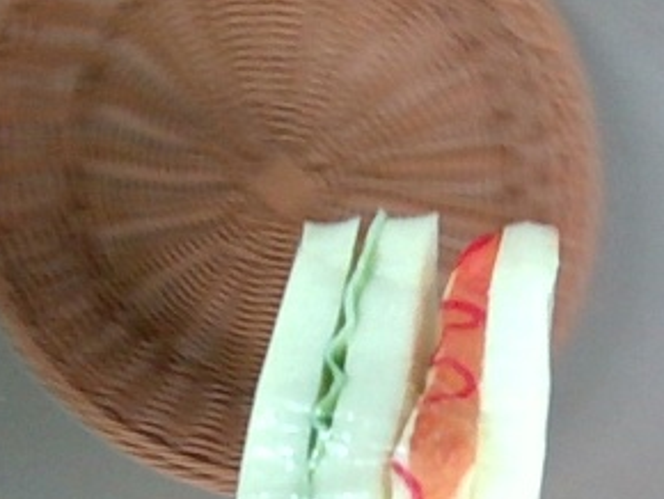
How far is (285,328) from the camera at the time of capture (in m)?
0.146

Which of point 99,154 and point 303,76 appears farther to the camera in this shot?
point 99,154

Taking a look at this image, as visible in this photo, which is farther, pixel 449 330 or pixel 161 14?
pixel 161 14

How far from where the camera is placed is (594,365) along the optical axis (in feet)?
1.421

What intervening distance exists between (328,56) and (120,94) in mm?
105

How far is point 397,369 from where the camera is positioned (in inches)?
5.39

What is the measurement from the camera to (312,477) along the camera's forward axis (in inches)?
5.05

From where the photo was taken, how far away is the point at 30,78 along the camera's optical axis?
450 millimetres

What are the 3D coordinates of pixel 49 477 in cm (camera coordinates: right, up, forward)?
(-15.9, -13.0, 52.5)

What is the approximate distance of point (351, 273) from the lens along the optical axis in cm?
15.2

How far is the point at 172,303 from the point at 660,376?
0.251m

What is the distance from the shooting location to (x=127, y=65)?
18.09 inches

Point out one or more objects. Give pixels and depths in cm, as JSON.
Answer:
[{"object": "basket", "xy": [188, 113], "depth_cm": 45.5}]

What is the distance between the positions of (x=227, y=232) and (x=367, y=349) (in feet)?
1.068

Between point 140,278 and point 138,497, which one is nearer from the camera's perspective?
point 140,278

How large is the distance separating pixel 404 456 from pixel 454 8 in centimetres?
31.3

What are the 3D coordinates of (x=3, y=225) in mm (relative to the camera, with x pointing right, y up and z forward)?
(-151, 9, 454)

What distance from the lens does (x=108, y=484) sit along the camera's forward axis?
20.31 inches
